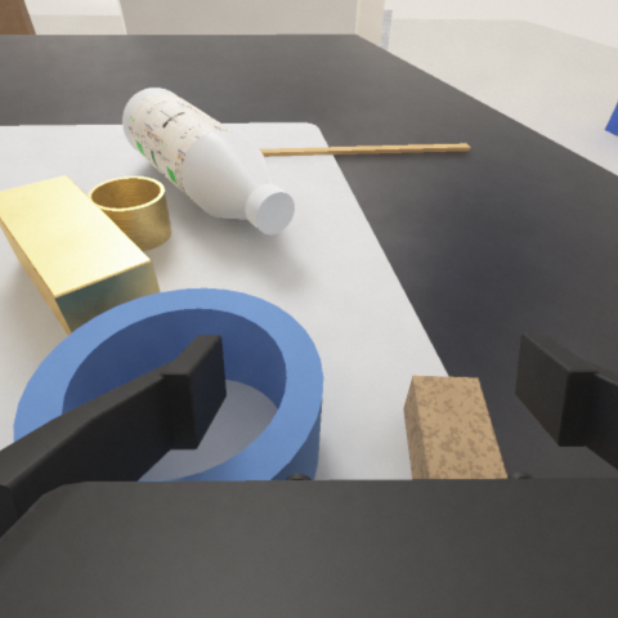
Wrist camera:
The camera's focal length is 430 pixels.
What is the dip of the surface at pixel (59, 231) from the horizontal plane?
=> 0 deg.
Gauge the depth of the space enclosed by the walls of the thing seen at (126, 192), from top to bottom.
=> 1 inch.
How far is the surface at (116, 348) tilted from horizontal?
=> 90 deg.
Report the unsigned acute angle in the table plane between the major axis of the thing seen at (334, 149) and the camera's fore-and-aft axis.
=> 79 deg.
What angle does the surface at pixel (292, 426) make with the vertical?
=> 90 deg.
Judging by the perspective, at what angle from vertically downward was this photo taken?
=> 47 deg.
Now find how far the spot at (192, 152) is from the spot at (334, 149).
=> 7 inches.
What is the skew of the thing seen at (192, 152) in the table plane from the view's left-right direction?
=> 53 deg.
